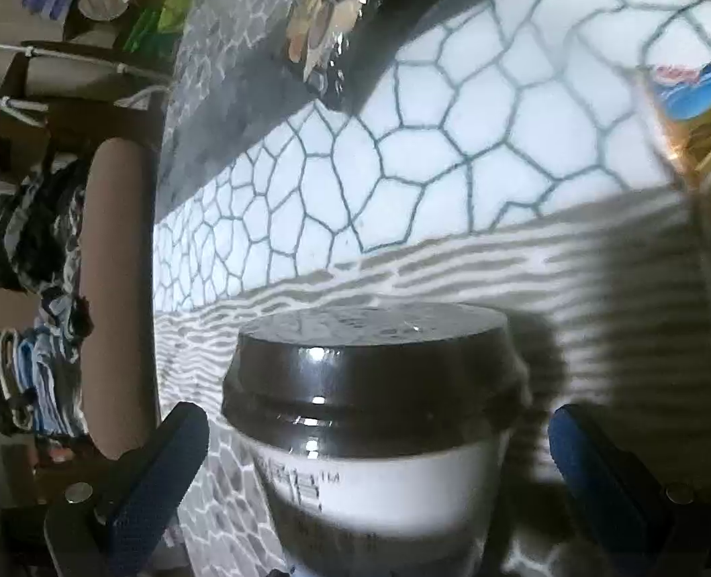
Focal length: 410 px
> please estimate depth for the surface at (x=615, y=166)
99 millimetres
> From the camera's point of view, how much farther is the surface at (x=44, y=427) than the surface at (x=455, y=143)?
566 millimetres
> Which has more distance from the camera: the surface at (x=149, y=523) or the surface at (x=351, y=60)?
The surface at (x=351, y=60)
> Pick the nearer of the surface at (x=303, y=563) and the surface at (x=205, y=529).
The surface at (x=303, y=563)
> How far apart, point to point, are the surface at (x=44, y=427) and the surface at (x=205, y=529)?
709 millimetres
